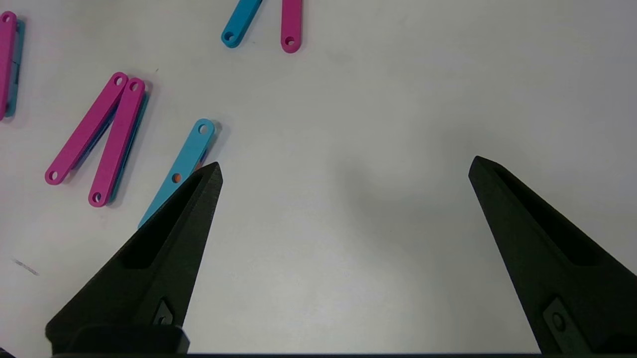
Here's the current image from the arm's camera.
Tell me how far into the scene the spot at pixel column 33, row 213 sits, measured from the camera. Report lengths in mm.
Looks like 324mm.

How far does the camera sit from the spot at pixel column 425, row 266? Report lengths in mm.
Somewhere near 248mm.

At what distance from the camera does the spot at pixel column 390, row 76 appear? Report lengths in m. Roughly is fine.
Maybe 0.28m.

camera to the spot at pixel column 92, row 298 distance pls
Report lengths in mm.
Estimated at 69mm.

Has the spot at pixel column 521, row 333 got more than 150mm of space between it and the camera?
yep

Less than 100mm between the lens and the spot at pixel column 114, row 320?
yep

